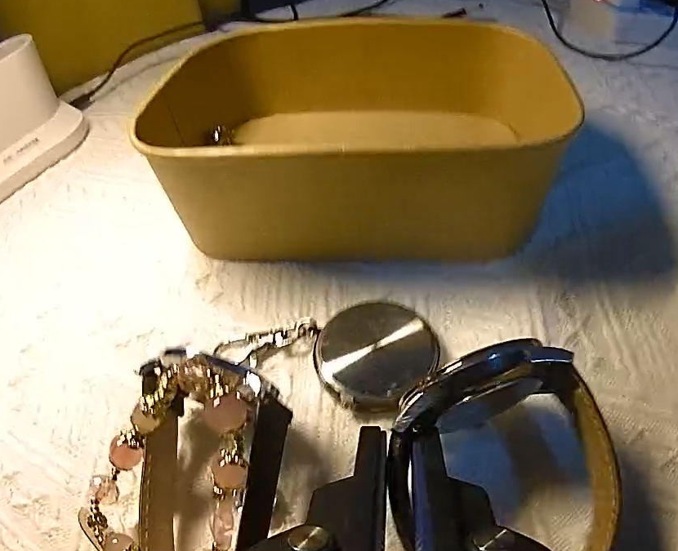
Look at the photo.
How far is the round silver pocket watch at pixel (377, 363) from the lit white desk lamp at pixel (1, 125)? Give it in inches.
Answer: 11.7 inches
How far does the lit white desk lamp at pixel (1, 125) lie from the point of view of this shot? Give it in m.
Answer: 0.271 meters
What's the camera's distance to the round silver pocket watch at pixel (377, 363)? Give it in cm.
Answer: 15.1 centimeters
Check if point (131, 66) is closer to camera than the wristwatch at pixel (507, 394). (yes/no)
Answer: no
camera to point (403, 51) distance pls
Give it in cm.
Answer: 22.6 centimeters
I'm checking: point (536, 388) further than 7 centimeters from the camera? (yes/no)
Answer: yes
